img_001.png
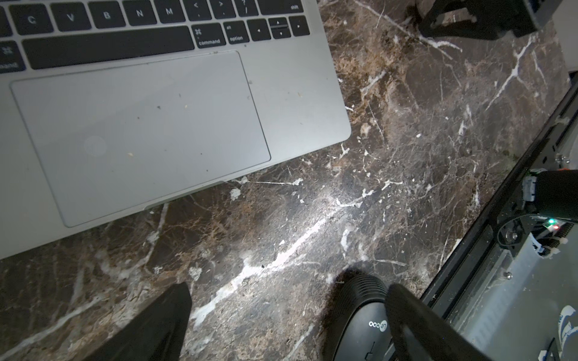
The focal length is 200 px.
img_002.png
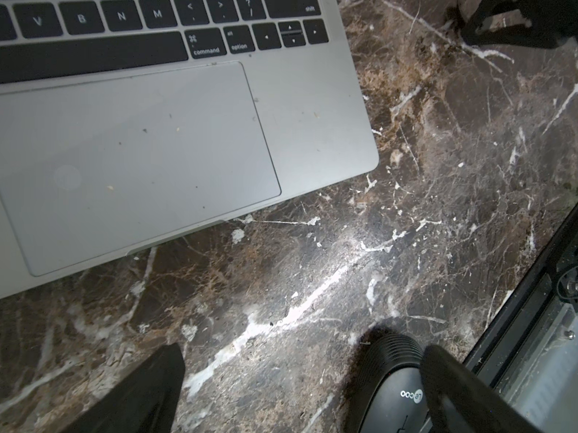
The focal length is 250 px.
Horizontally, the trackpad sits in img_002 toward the left.
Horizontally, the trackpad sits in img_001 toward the left.
